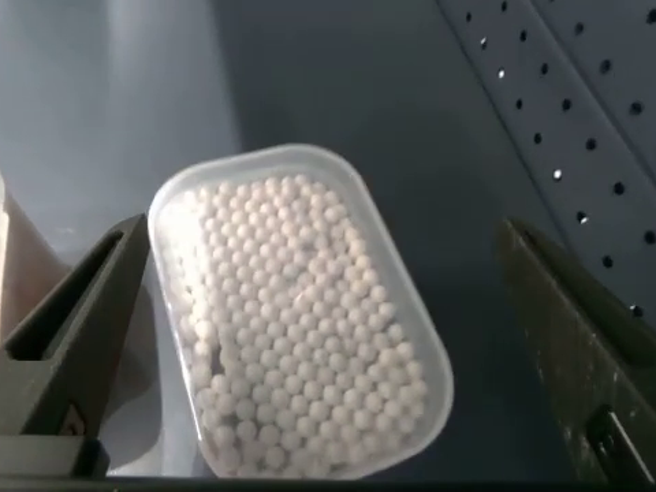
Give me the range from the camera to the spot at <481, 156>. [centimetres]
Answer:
26.5 centimetres
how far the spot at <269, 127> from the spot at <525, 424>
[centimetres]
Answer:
18.9 centimetres
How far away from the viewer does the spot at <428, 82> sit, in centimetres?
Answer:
28.7 centimetres
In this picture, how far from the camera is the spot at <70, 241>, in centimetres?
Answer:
19.8 centimetres
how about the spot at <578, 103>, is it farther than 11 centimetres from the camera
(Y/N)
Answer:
Y
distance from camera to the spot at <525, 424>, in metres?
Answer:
0.193 metres
